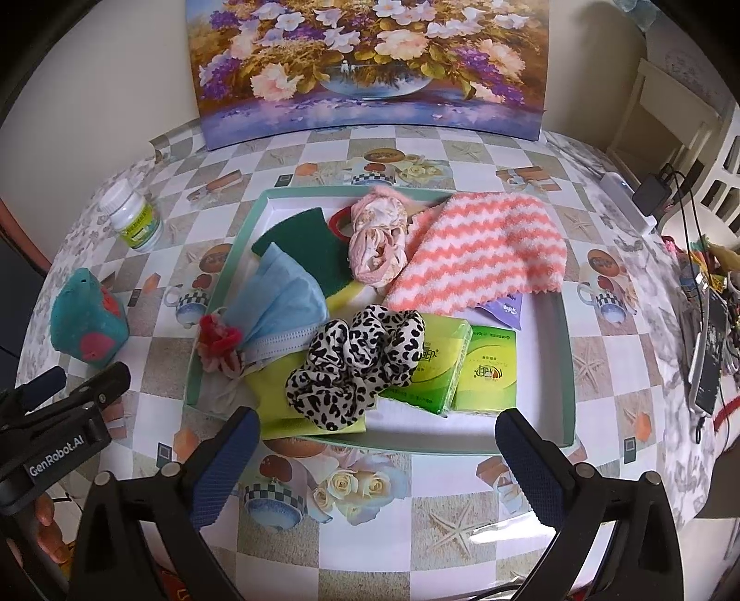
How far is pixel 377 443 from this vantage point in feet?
0.62

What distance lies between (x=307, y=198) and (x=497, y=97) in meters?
0.35

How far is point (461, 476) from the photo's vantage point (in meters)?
0.18

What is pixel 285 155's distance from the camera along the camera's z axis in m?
0.34

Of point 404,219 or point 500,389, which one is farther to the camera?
point 404,219

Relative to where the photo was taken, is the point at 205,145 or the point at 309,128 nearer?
the point at 309,128

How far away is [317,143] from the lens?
353 millimetres

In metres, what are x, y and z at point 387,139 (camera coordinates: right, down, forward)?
(0.019, -0.269, 0.347)

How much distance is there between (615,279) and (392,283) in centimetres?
27.3

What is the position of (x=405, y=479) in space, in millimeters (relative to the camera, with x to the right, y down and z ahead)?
(22, 110, 181)

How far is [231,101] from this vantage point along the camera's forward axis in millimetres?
316

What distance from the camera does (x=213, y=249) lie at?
0.908 ft

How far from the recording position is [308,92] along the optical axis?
1.060 feet

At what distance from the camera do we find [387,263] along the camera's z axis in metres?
0.19

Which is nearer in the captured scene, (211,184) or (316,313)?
(316,313)

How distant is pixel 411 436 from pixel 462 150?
0.37 metres

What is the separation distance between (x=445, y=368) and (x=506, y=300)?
94 millimetres
